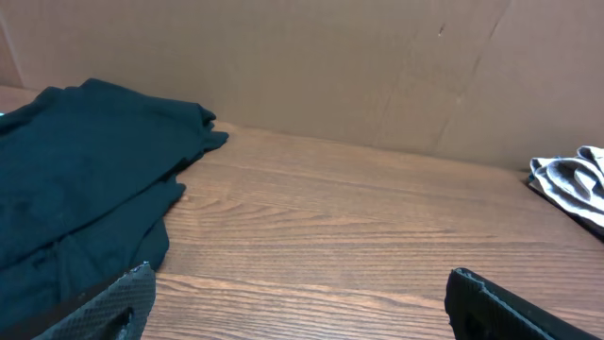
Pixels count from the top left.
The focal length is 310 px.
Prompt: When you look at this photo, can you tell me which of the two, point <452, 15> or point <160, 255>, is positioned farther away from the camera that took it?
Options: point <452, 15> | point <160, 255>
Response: point <452, 15>

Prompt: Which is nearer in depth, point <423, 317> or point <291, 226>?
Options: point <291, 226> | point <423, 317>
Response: point <423, 317>

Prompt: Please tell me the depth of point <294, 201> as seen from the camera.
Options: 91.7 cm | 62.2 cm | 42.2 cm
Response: 42.2 cm

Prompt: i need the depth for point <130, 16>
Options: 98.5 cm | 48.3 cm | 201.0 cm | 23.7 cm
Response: 48.3 cm

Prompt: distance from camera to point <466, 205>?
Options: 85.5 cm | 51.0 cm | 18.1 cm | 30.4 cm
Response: 51.0 cm

